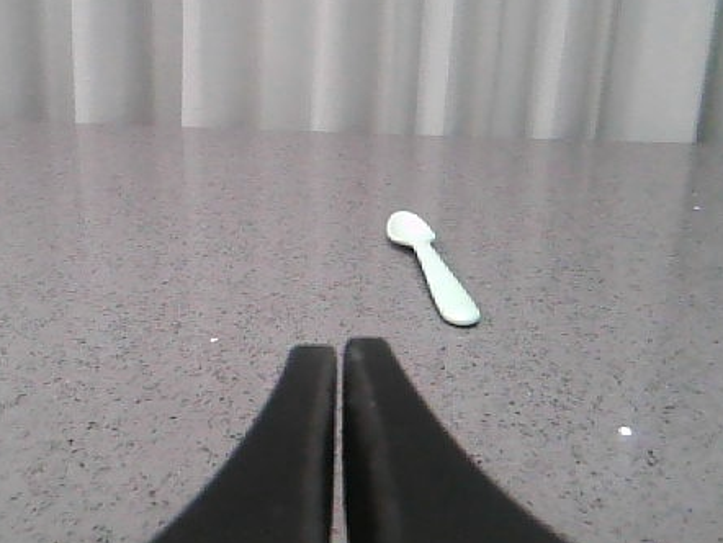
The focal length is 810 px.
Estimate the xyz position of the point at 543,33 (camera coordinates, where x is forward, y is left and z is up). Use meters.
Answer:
(0.865, -0.196, 0.256)

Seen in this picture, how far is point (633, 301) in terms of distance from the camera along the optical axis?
50.1 centimetres

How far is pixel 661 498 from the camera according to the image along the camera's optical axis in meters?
0.332

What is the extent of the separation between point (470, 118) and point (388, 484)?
0.862 meters

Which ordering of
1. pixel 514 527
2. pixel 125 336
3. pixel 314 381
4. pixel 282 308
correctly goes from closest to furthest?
1. pixel 514 527
2. pixel 314 381
3. pixel 125 336
4. pixel 282 308

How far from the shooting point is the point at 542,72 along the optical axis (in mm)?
879

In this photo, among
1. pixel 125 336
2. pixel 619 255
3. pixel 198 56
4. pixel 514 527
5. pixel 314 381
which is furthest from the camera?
pixel 198 56

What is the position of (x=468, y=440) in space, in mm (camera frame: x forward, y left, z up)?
(359, -45, -72)

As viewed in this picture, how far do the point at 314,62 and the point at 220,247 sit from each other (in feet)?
1.233

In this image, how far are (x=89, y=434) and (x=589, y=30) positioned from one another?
0.724 meters

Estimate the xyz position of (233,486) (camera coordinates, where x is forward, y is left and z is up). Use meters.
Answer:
(0.082, 0.013, -0.021)

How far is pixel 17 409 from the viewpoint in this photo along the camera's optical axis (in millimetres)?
363

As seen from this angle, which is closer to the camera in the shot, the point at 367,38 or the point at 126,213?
the point at 126,213

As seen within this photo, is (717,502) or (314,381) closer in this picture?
(314,381)

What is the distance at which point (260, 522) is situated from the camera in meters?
0.076

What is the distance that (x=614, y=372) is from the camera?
42.1cm

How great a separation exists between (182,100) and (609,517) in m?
0.670

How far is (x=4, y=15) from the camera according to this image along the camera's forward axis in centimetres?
85.7

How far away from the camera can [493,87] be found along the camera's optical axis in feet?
2.999

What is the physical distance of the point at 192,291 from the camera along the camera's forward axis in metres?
0.482

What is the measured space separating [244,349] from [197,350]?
0.94 inches

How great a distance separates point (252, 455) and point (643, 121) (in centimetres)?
90.7
